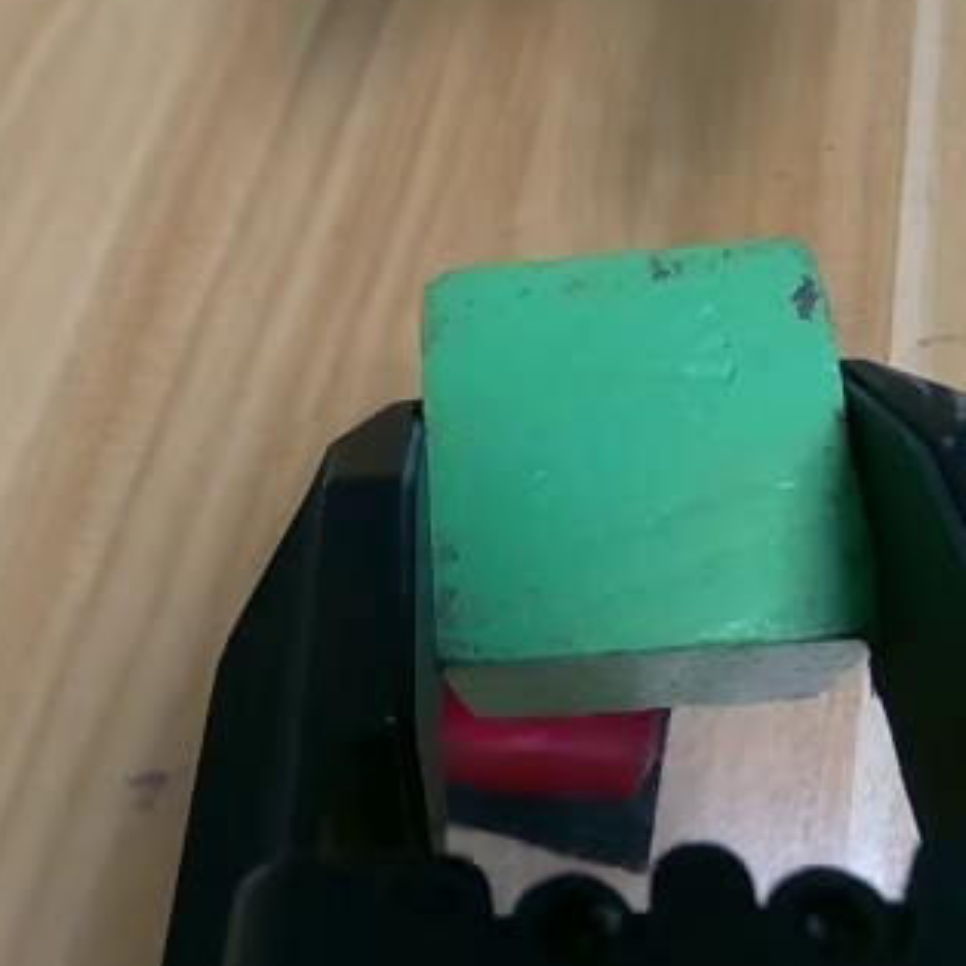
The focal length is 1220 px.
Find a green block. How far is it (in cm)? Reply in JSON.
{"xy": [635, 450], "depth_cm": 12.2}
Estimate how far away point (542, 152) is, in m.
0.27
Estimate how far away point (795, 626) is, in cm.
11.4
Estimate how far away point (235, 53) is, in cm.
28.2
